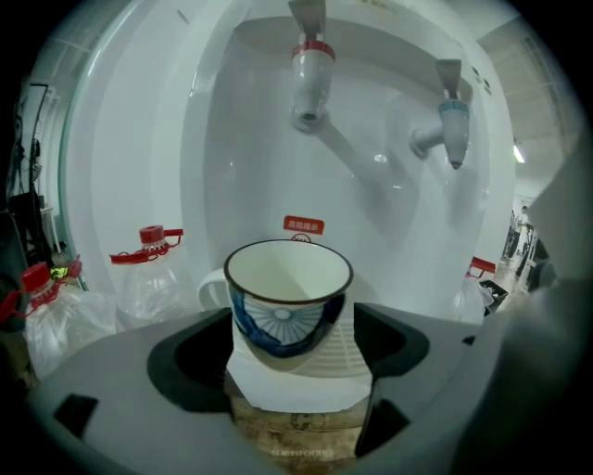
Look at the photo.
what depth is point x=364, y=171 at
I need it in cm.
10.2

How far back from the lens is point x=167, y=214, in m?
0.357

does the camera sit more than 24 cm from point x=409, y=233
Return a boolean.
false

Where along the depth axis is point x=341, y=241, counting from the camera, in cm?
11.9

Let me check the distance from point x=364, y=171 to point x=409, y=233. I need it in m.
0.075

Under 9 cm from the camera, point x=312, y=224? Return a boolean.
false

